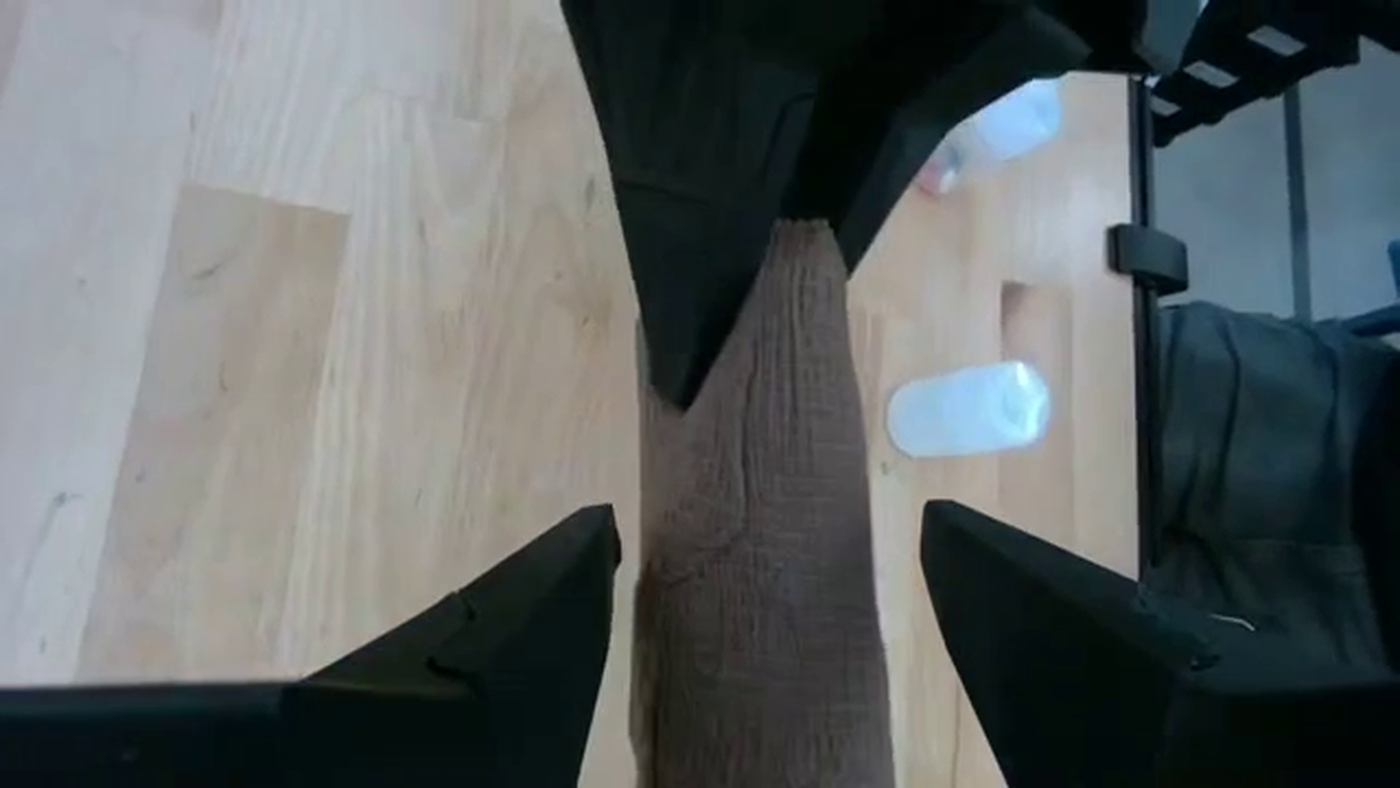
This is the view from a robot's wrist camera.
Would a 0.01 m slot accommodate the small white bottle at x=974, y=412 widthwise?
no
Give me the direct distance from the brown gauze-like roll at x=760, y=697 to the small white bottle at x=974, y=412.
0.193 m
Which object lies further away from the lens, the brown gauze-like roll or the small white bottle at x=974, y=412?
the small white bottle
Tell me how long the small white bottle at x=974, y=412 is, end to end.
0.066 m
